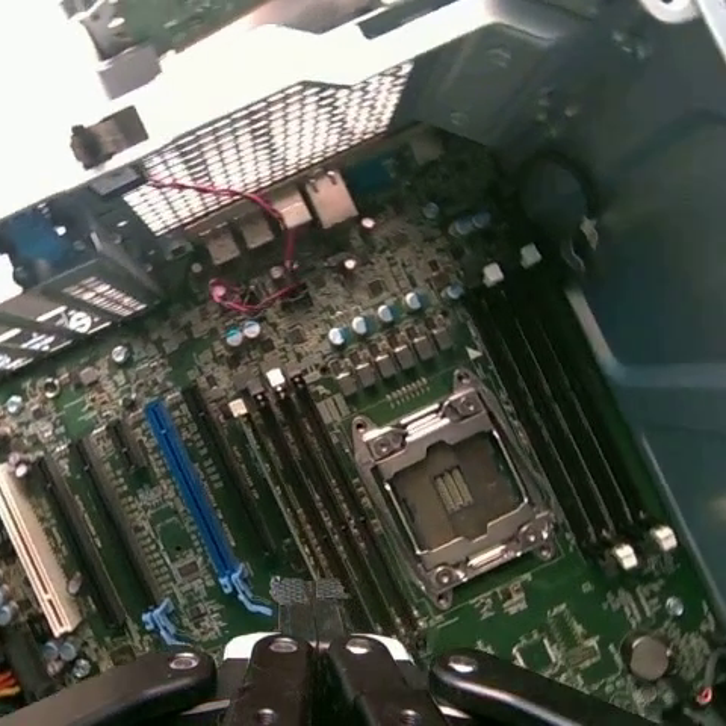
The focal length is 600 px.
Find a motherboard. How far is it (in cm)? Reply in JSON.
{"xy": [390, 452], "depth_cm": 28.8}
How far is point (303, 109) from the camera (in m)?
0.20
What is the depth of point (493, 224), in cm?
29.7
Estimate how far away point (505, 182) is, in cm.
29.2
